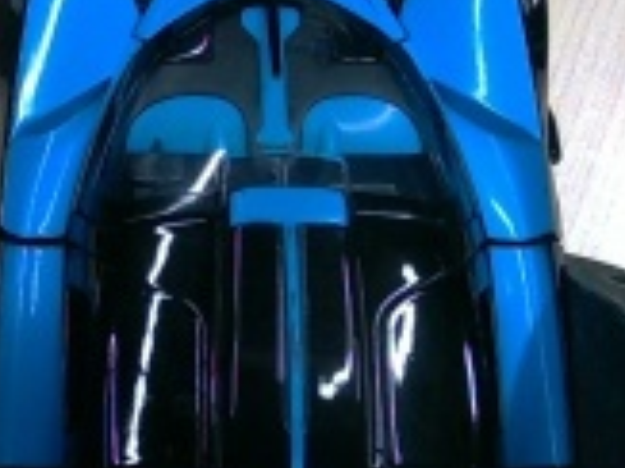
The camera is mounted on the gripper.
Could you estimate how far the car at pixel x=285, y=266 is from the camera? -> 0.079 m.
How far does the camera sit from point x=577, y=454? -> 0.085 m.
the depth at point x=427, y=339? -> 0.083 m.
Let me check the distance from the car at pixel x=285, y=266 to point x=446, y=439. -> 0.022 m.
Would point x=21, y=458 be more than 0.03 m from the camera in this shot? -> Yes.
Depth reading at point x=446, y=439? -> 0.081 m.
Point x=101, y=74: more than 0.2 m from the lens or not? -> No.
